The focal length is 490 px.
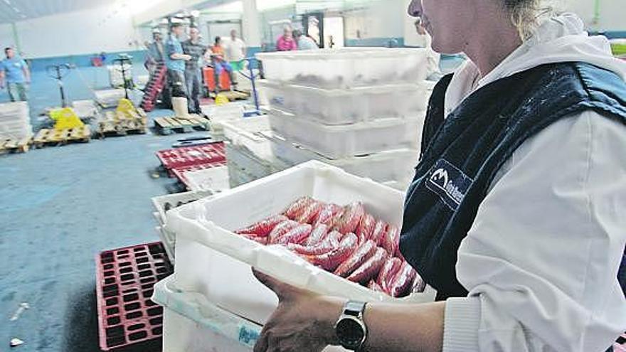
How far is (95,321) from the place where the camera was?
7.39 feet

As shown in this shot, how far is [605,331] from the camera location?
0.66 metres

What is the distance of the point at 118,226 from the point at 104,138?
371 centimetres

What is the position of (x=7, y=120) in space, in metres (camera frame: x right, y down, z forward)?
(-3.97, -0.72, 6.30)

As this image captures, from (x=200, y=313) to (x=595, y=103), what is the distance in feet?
3.02

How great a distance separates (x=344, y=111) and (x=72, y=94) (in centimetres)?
1190

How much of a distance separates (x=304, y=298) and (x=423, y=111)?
1725 mm

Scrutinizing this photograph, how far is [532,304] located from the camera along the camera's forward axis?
2.05 ft

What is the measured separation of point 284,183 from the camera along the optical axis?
1651mm

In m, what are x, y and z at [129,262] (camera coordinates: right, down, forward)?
(-0.96, 0.45, 2.53)

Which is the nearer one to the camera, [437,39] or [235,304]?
[437,39]

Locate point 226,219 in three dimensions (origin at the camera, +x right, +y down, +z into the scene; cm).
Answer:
(-26, 13, 144)

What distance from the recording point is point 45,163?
546 centimetres

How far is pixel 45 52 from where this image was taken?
22.8m

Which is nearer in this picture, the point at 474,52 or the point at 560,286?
the point at 560,286

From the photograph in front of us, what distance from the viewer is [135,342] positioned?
1805 millimetres

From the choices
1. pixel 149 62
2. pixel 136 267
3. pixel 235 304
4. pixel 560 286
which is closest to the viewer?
pixel 560 286

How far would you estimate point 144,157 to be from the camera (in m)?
5.50

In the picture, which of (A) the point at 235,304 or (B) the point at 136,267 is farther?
(B) the point at 136,267

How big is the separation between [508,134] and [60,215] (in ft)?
12.3

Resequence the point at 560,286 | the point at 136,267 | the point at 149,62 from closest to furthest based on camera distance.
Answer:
the point at 560,286 → the point at 136,267 → the point at 149,62

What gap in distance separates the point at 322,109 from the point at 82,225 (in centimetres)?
224

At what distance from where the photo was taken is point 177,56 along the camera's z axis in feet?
27.3
